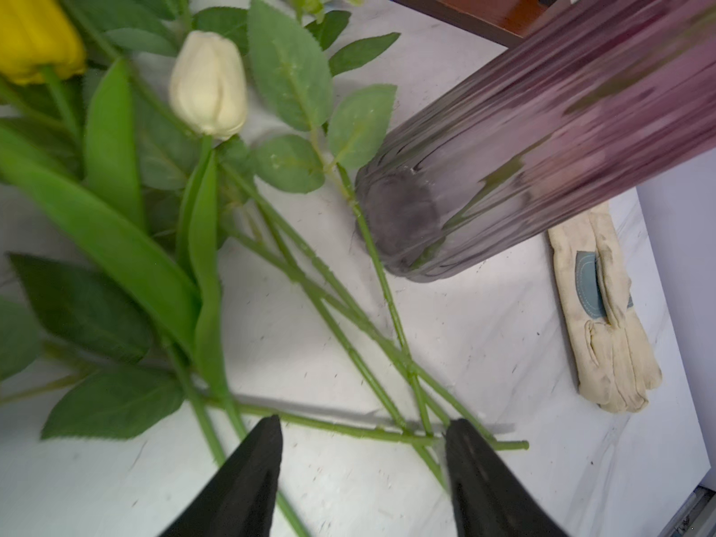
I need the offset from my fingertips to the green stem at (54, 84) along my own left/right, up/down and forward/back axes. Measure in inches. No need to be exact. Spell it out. Five inches to the left, four inches up, three inches forward
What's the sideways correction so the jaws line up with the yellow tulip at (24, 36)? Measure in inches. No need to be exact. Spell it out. Five inches to the left
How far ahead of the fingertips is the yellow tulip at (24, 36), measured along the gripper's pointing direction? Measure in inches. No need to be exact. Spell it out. Three inches
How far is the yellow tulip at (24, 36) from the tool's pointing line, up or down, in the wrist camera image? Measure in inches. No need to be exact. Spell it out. Four inches up
